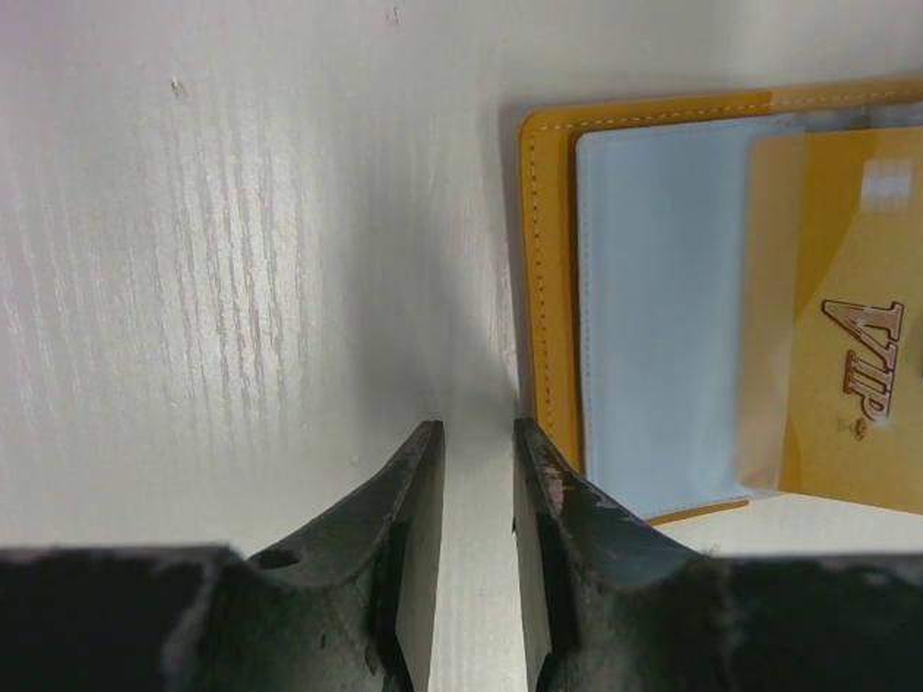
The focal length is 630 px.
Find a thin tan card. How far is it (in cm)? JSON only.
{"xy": [903, 215], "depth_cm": 12.9}
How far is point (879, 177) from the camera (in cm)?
12.9
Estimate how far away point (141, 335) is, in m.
0.134
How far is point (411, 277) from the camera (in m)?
0.139
